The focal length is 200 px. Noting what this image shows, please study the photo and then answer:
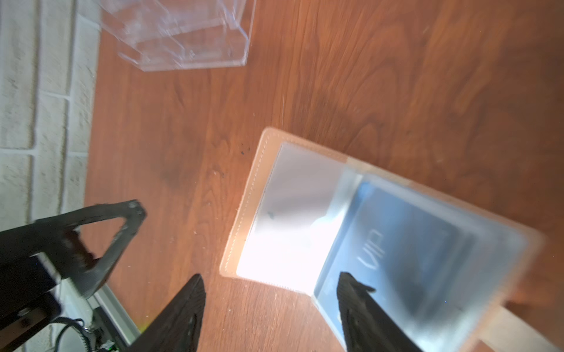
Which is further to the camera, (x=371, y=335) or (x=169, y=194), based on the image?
(x=169, y=194)

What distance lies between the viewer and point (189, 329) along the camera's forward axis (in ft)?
0.250

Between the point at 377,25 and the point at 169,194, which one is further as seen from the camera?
the point at 169,194

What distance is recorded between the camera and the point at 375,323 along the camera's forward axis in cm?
6.5

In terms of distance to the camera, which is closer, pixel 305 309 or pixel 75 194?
pixel 305 309

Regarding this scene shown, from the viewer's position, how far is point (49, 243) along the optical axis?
157 millimetres

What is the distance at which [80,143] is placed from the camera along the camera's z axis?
451mm

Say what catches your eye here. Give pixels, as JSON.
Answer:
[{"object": "sleeved card", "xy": [412, 238]}]

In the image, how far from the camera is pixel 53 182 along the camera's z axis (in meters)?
0.434

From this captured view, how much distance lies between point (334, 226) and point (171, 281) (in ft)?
0.766

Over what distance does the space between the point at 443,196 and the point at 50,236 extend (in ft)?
0.929

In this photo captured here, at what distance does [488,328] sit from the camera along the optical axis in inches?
4.30

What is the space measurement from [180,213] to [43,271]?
11.7 centimetres

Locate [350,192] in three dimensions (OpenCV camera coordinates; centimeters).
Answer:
(5.5, 1.3, 13.9)

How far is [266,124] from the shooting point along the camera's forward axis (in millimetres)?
182

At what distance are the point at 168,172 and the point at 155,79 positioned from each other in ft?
0.412

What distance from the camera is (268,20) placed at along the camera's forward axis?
178mm

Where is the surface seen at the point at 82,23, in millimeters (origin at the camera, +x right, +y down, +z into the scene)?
(-390, -288, 406)
